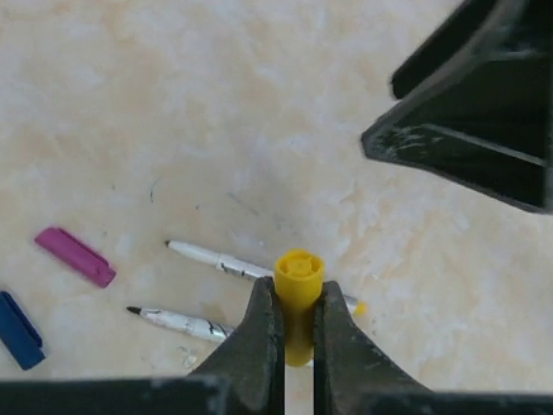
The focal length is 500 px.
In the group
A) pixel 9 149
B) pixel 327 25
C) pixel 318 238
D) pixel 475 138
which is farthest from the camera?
pixel 327 25

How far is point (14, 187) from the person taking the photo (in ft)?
0.876

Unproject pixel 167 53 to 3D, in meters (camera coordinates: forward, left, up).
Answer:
(0.342, 0.073, 0.104)

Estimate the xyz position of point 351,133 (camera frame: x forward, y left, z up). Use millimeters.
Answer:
(380, -58, 57)

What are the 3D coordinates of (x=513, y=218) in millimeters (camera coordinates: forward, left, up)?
(419, -206, -9)

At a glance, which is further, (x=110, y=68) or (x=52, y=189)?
(x=110, y=68)

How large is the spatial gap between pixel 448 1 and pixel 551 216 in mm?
244

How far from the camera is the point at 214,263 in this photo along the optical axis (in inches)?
11.41

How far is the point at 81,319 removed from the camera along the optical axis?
9.98 inches

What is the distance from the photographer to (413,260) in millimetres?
356

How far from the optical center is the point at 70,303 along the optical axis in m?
0.255

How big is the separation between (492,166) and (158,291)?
184 mm

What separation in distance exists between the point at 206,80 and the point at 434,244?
0.205 metres

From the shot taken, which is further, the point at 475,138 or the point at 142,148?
the point at 142,148

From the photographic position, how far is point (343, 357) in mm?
86

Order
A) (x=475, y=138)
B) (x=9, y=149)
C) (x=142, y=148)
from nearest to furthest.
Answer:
(x=475, y=138) → (x=9, y=149) → (x=142, y=148)

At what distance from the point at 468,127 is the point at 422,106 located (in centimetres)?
1.9

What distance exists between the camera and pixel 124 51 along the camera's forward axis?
0.329 m

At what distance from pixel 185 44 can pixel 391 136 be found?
205 mm

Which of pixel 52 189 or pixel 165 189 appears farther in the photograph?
pixel 165 189

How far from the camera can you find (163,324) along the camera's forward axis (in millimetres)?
263

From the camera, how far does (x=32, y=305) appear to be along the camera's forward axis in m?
0.247

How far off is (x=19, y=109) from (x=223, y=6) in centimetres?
17.0
